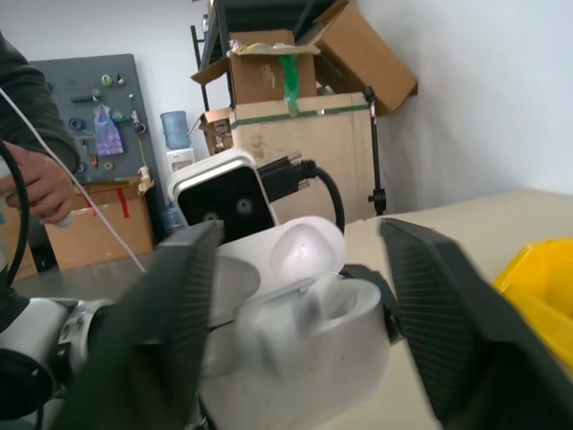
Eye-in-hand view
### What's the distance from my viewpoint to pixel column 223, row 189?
162 mm

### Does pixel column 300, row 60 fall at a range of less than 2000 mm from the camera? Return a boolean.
True

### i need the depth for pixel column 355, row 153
1141 mm

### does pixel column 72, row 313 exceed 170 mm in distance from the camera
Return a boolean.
True

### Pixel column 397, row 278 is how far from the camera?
89 mm

